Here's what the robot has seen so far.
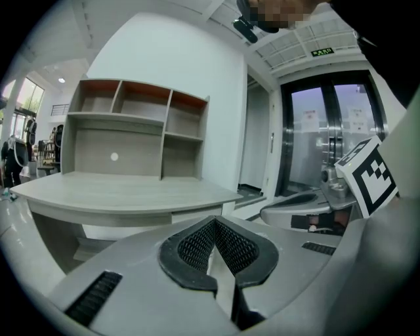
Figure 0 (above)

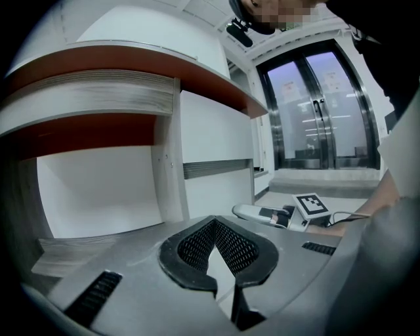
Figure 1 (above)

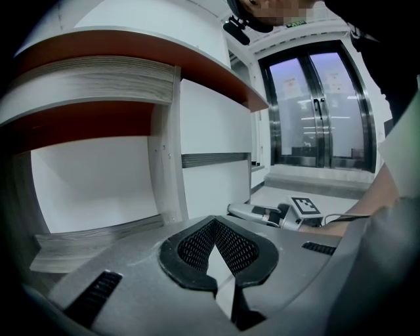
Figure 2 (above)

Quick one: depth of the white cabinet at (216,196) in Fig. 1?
7.3 in

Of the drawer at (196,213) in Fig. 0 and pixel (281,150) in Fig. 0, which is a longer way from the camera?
Pixel (281,150) in Fig. 0

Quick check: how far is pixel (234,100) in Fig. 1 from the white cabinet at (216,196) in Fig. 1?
9.2 in

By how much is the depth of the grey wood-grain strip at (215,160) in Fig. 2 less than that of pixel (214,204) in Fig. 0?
5.6 in

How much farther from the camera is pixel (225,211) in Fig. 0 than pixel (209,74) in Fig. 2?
33.7 in

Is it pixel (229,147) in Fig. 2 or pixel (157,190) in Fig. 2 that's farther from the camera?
Pixel (157,190) in Fig. 2

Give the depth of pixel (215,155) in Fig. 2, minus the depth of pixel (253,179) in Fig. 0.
-69.1 in

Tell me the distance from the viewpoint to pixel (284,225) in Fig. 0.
3.9 in

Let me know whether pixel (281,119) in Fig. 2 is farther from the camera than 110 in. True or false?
False

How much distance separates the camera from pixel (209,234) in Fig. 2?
3.5 in

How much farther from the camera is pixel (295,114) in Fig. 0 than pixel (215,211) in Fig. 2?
48.5 in

